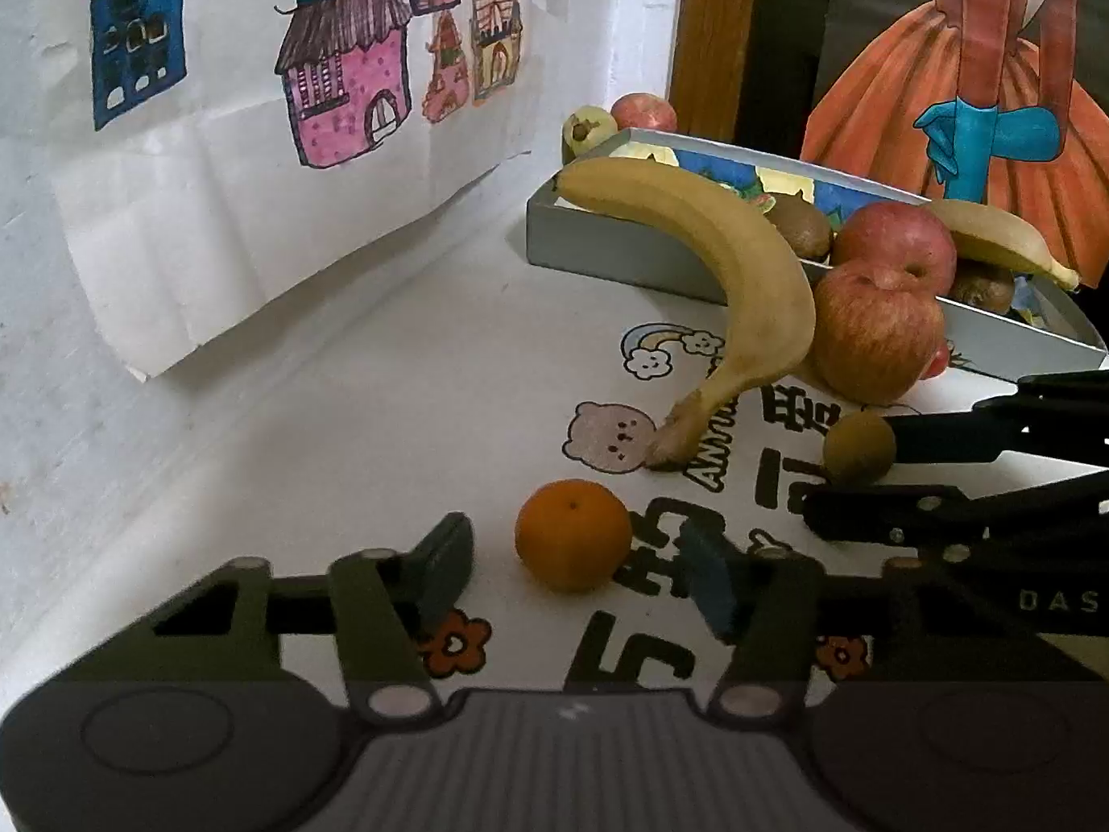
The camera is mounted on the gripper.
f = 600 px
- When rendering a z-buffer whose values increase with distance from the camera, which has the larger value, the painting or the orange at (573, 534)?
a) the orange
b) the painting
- b
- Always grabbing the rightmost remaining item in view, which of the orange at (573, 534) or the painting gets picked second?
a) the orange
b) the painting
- a
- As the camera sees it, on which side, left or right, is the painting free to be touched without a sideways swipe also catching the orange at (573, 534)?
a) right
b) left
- a
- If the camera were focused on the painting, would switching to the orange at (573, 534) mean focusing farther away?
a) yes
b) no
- b
